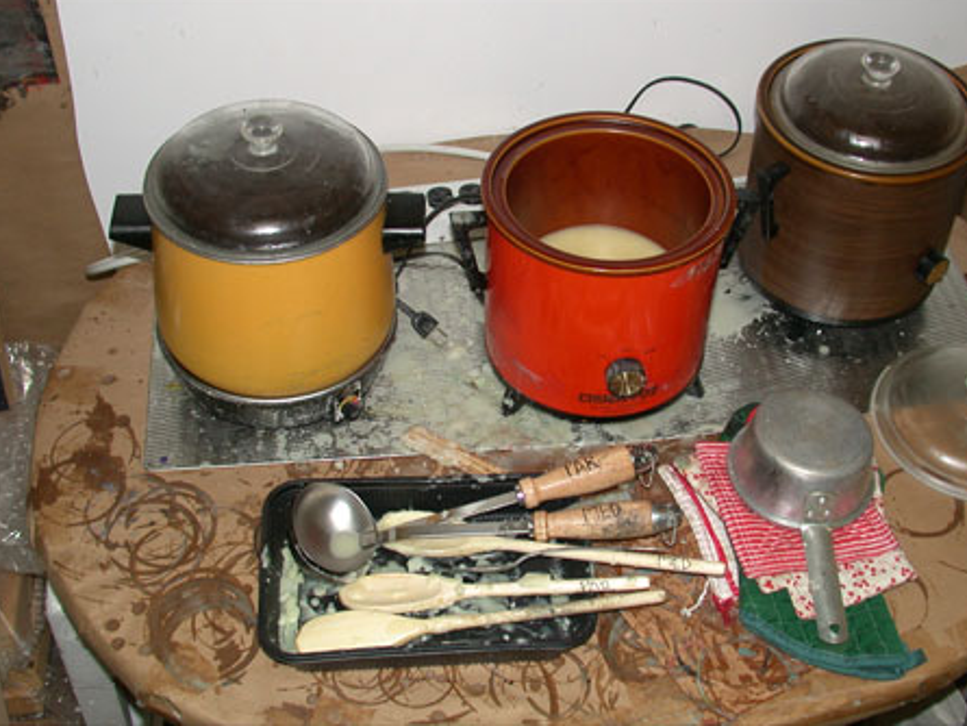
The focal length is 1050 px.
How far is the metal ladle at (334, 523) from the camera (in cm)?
100.0
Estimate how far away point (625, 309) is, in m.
1.059
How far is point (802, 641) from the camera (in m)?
0.969
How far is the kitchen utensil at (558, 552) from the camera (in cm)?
98.8
